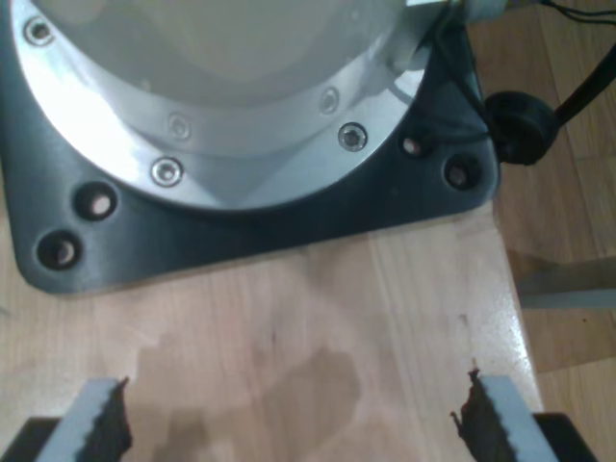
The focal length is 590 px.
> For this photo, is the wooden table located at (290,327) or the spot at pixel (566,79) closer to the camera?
The wooden table located at (290,327)
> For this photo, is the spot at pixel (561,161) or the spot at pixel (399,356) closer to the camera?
The spot at pixel (399,356)
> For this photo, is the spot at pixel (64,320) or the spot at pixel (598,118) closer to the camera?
The spot at pixel (64,320)
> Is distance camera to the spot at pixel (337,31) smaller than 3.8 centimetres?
No
